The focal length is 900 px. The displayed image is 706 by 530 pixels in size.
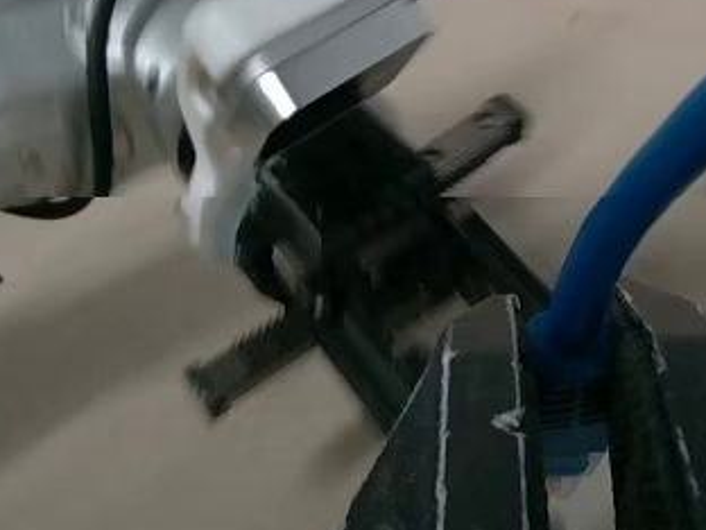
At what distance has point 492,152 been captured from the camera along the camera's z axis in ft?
0.846

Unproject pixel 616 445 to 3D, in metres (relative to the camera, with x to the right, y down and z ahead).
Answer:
(0.024, 0.017, 0.081)

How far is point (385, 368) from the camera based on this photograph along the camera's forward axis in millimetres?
214

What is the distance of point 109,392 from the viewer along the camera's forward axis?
0.299 m

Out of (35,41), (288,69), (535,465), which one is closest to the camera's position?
(535,465)

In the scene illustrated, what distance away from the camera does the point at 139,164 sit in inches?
11.11

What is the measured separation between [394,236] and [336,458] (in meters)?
0.062

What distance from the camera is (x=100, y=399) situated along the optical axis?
0.978 ft

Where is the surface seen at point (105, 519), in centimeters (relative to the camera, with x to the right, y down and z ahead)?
(-6.6, 6.9, 25.6)

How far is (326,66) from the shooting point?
197 millimetres

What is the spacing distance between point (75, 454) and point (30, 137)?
0.311 feet

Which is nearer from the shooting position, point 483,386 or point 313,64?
point 483,386

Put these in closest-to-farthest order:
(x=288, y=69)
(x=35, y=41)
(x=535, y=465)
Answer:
(x=535, y=465), (x=288, y=69), (x=35, y=41)

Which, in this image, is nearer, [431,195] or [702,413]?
[702,413]

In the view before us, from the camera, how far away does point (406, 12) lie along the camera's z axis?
0.203 m

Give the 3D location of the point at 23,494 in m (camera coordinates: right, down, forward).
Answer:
(-0.094, 0.066, 0.277)

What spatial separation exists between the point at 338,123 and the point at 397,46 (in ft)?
0.131

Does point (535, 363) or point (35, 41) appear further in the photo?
point (35, 41)

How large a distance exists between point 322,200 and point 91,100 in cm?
7.7

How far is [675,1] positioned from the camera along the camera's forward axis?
36.1 centimetres

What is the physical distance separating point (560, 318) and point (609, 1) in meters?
0.335

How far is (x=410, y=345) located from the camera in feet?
0.739
